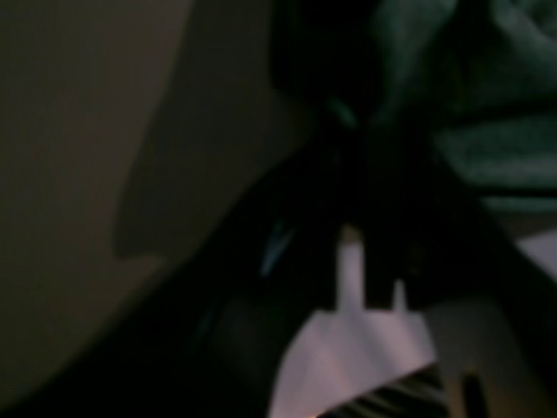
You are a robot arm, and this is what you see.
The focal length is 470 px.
Estimate the camera's range to pixel 127,255. Use cm.
about 9.8 cm
what depth is pixel 41,371 at
Use cm.
about 9.3 cm
What's the distance from my viewpoint to pixel 273,122? Use cm.
about 10.8 cm
What distance is pixel 62,274 from the camera at? Use cm.
about 9.3 cm
Please compute the straight-line distance between pixel 62,274 and pixel 111,41. Use cm.
about 4.3 cm
How far is pixel 53,135 from me, looking through this camera? Use cm.
about 8.9 cm
In this picture, how far from the camera is pixel 184,98? Use cm.
about 10.0 cm
What's the camera's distance to pixel 111,41? Use cm.
about 9.2 cm
